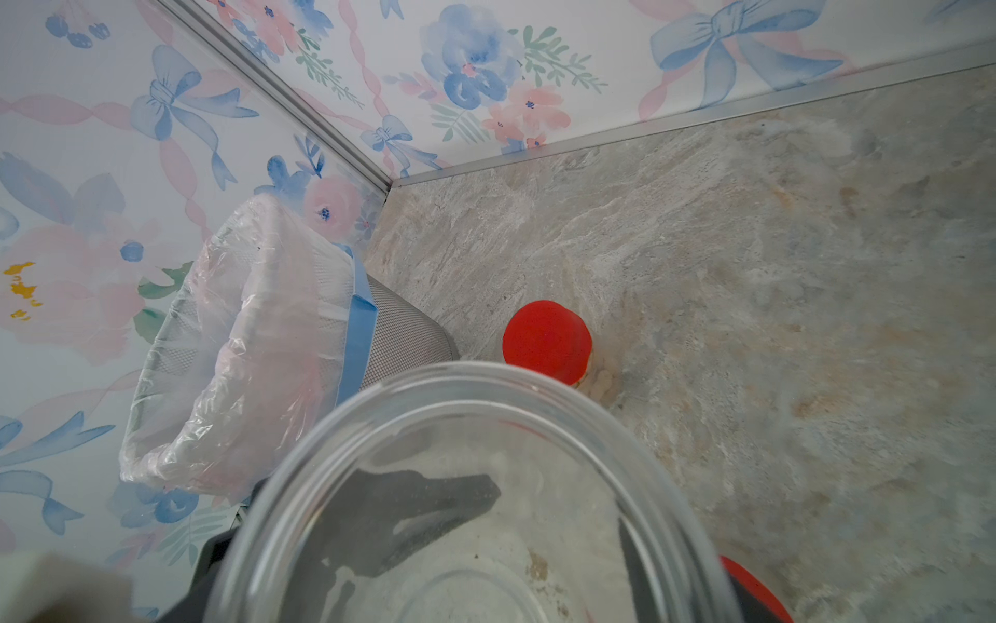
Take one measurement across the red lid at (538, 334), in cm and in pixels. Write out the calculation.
True size: about 7.2 cm
Opposite edges: (507, 324), (590, 353)
Size in pixels = sqrt((590 - 507)^2 + (353 - 324)^2) = 88 px
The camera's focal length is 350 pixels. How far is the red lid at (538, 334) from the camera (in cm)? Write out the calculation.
Depth = focal length * true size / size in pixels = 350 * 7.2 / 88 = 28.6 cm
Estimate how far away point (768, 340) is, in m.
0.300
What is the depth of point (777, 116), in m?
0.360
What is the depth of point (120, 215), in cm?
53.4
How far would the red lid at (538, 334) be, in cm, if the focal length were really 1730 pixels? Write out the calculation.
Depth = focal length * true size / size in pixels = 1730 * 7.2 / 88 = 141.5 cm
